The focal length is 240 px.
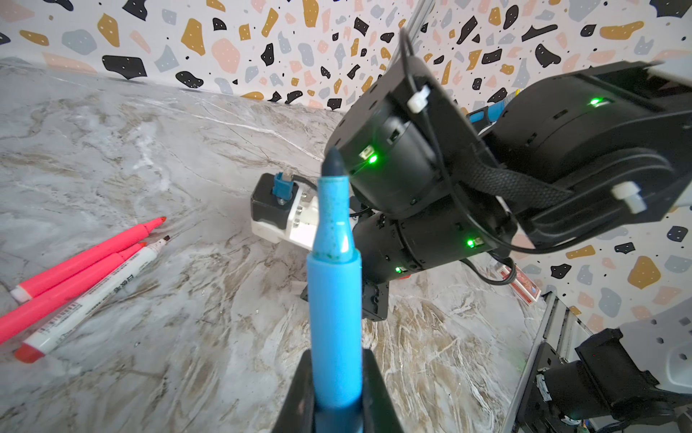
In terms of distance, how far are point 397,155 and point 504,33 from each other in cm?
68.5

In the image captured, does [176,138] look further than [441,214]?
Yes

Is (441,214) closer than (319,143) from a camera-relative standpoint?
Yes

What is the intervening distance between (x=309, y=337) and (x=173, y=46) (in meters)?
0.538

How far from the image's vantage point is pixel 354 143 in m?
0.124

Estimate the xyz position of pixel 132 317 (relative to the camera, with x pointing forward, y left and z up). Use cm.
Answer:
(21.7, 18.8, -7.8)

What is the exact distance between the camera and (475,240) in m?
0.156

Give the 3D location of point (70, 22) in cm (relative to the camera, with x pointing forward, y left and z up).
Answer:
(36.3, 40.5, 28.3)

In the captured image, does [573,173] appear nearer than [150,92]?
Yes

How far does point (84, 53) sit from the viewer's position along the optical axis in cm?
39.1

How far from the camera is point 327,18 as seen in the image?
57.0cm

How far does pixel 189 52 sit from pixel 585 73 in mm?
592

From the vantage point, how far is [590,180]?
11.4 centimetres

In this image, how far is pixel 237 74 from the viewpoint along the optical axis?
54.4 cm

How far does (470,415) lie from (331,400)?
13.45 inches

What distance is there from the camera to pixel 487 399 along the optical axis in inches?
13.04

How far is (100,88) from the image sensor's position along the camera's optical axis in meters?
0.371

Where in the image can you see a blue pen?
[333, 285]

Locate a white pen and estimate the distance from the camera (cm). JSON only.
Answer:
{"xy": [93, 296], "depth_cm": 20.3}
